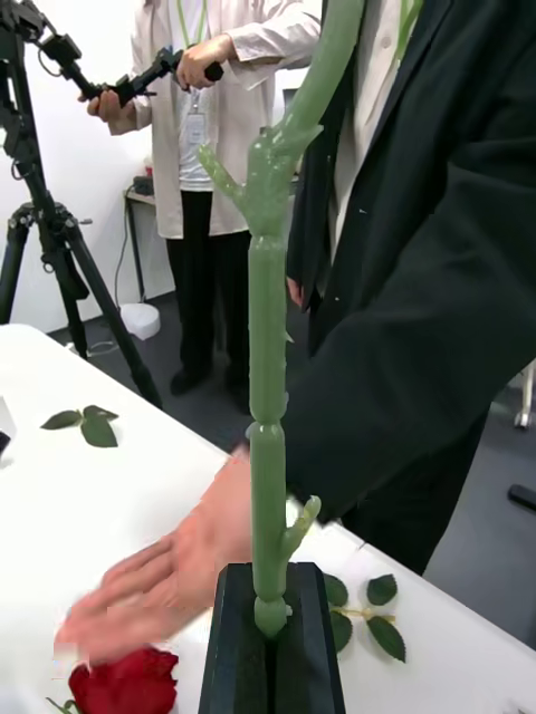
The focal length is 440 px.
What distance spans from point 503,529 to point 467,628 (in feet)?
3.854

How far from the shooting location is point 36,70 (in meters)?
1.911

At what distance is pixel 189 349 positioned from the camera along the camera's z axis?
1.969 metres

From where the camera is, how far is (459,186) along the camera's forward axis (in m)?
0.304

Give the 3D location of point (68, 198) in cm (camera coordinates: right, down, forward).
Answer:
(-99.6, -82.8, 224.3)

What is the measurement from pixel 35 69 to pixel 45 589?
7.337 feet

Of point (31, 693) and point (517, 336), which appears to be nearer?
point (517, 336)

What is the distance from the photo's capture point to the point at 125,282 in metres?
2.704

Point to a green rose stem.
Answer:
(269, 446)

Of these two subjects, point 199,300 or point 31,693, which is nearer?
point 31,693

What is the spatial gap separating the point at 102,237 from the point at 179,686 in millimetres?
2457

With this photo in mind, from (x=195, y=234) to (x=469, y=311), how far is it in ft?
4.647

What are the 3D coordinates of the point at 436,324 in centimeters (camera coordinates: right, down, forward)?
(11.5, -2.3, 29.1)

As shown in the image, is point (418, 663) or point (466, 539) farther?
point (466, 539)

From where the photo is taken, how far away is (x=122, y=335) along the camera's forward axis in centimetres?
120.5

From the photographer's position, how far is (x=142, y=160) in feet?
8.010

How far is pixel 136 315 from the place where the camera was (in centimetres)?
251.0

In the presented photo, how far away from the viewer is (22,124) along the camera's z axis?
88.8 centimetres
